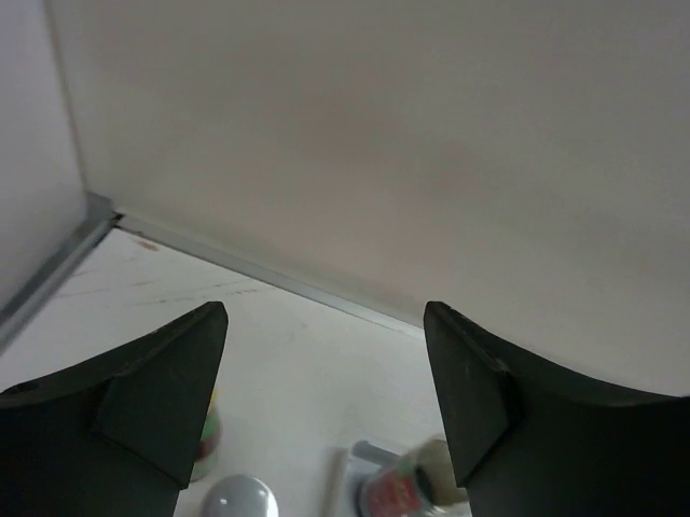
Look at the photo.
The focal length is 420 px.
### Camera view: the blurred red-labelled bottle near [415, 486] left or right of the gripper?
right

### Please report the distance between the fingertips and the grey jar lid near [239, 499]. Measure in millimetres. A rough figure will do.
229 millimetres

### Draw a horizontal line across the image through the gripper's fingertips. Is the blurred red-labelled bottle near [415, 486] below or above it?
below

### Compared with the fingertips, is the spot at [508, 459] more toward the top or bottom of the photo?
bottom

